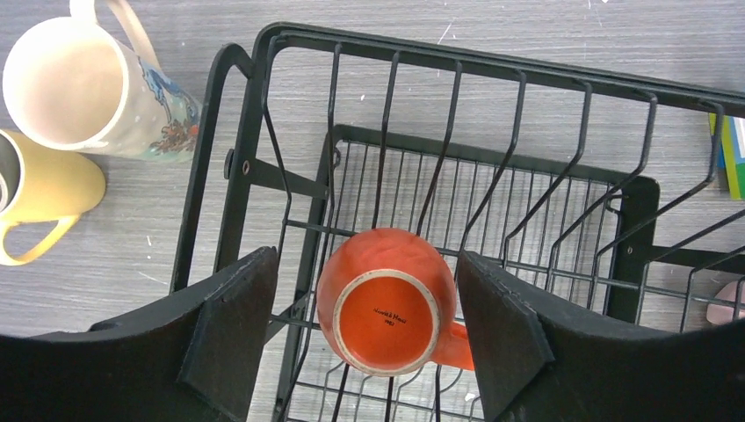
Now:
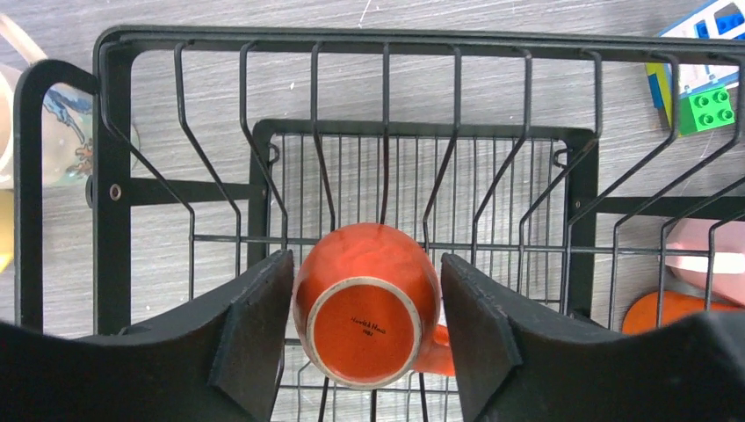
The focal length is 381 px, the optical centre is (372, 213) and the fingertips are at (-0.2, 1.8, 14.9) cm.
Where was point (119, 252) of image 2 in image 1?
[235, 227]
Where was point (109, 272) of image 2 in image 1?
[227, 245]
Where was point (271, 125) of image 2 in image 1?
[341, 130]
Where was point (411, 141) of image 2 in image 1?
[469, 166]
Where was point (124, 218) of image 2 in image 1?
[245, 194]
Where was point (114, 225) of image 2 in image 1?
[239, 199]
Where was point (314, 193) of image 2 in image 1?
[367, 202]
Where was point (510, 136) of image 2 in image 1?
[567, 174]
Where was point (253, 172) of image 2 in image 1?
[321, 172]
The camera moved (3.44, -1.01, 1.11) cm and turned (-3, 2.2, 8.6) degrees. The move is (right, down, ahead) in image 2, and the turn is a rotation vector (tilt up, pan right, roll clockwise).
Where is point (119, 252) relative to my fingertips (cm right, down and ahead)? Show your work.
Same point in image 1: (235, 227)
Lens distortion: small
With the camera's turn undone = (235, 227) rotated by (3, -2.2, -8.6) degrees = (221, 229)
Shift in x = 221 - 119 = 102 px
Pixels from centre = 221 - 372 = -151 px
Depth = (focal length * move right - pixels from centre * move ahead) / shift = (381 * 3.44 - (-151) * 1.11) / 102 = (1310.64 - (-167.61)) / 102 = 1478.25 / 102 = 14.5 cm
Right of the camera ~ -9.8 cm
Down from the camera ~ 1.5 cm
From the fingertips = (right, down, depth) - fingertips = (-9.8, 1.5, 14.5) - (-0.2, 1.8, 14.9) = (-9.6, -0.3, -0.4) cm
Between the fingers? no
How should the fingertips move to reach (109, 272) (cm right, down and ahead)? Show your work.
Same point in image 1: (227, 245)
Lens distortion: small
With the camera's turn undone = (227, 245) rotated by (3, -2.2, -8.6) degrees = (216, 248)
Shift in x = 216 - 109 = 107 px
Pixels from centre = 216 - 372 = -156 px
Depth = (focal length * move right - pixels from centre * move ahead) / shift = (381 * 3.44 - (-156) * 1.11) / 107 = (1310.64 - (-173.16)) / 107 = 1483.8 / 107 = 13.9 cm
Right of the camera = (x - centre x) * depth / focal length = (109 - 372) * 13.9 / 381 = -9.6 cm
Down from the camera = (y - centre y) * depth / focal length = (272 - 213) * 13.9 / 381 = 2.2 cm
From the fingertips = (right, down, depth) - fingertips = (-9.6, 2.2, 13.9) - (-0.2, 1.8, 14.9) = (-9.4, 0.4, -1.0) cm
Between the fingers? no
